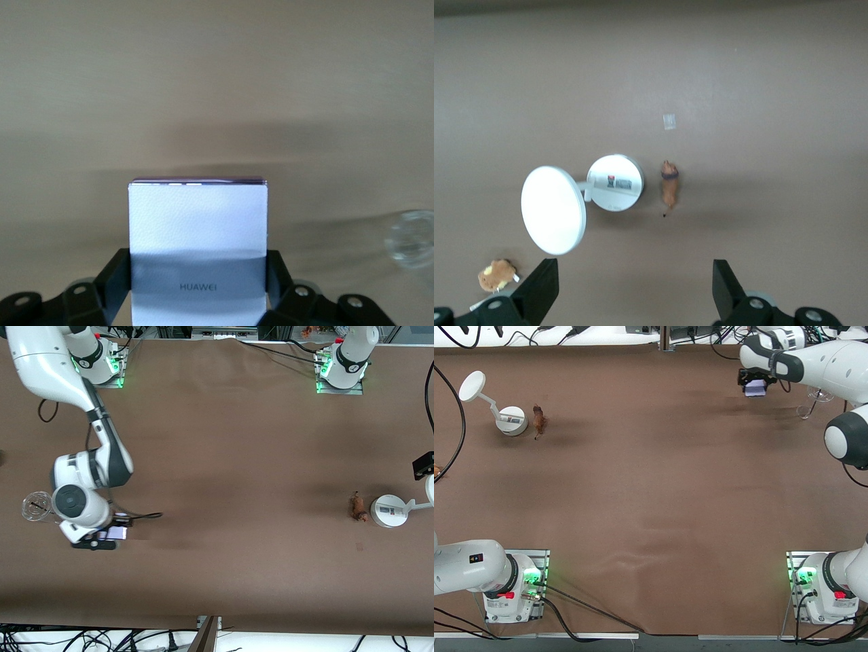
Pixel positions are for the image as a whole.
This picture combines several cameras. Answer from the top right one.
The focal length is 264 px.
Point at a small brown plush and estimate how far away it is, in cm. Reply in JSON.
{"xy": [496, 274], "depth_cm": 60.0}
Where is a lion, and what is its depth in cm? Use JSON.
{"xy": [668, 185], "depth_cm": 50.9}
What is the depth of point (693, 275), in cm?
58.6
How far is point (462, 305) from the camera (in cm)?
65.4
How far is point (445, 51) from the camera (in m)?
0.58
